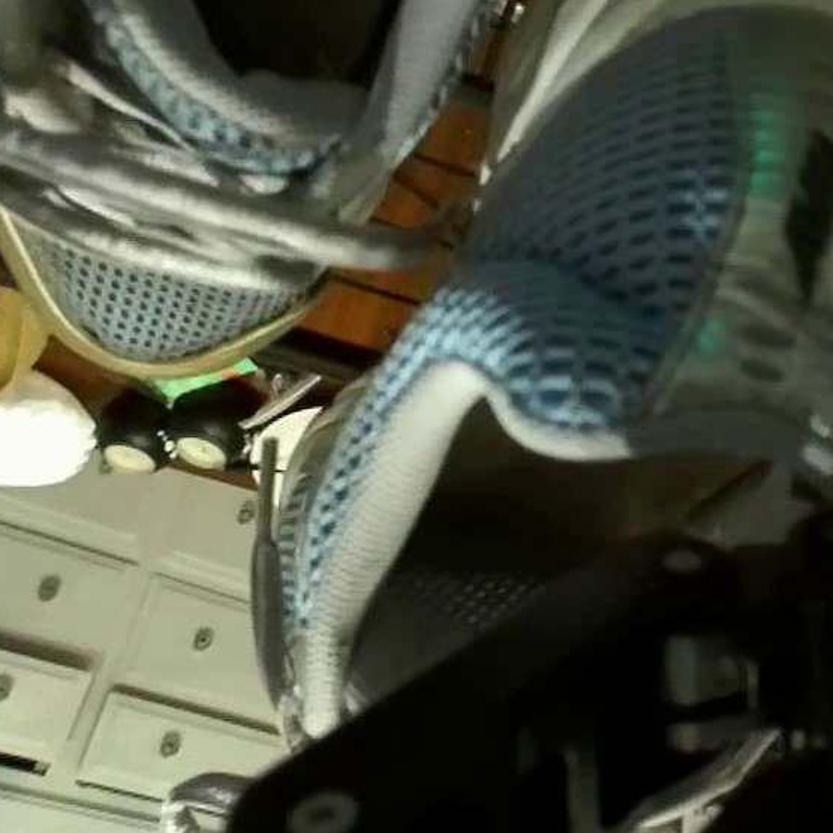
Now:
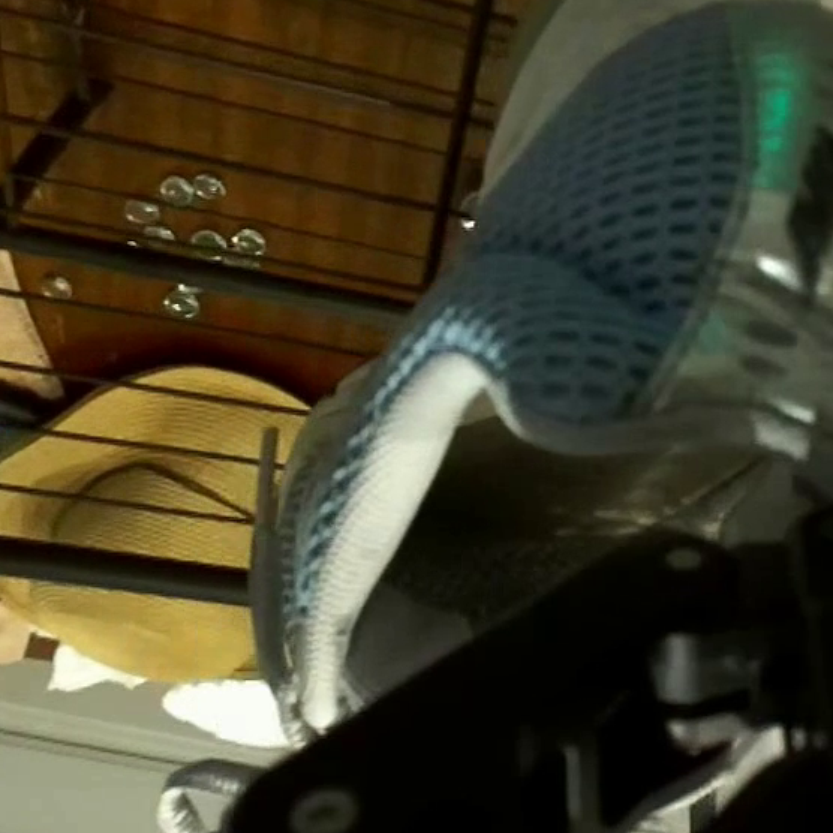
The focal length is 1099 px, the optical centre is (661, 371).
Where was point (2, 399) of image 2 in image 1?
out of view
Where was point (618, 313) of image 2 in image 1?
moved
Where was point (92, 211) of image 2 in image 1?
out of view
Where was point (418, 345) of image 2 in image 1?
moved
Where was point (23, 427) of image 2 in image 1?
out of view
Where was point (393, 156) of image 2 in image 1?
out of view
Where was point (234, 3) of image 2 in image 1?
out of view
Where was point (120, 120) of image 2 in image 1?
out of view
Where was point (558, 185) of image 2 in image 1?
moved
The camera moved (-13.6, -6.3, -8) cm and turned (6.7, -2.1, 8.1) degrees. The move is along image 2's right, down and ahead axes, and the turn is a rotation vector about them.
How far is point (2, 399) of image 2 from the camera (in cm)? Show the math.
Same point in image 1: out of view, so can't triangulate
Depth by eye ≈ 74.0 cm
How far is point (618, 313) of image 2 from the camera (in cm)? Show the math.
Same point in image 1: it moved, so can't triangulate
Depth by eye ≈ 13.9 cm
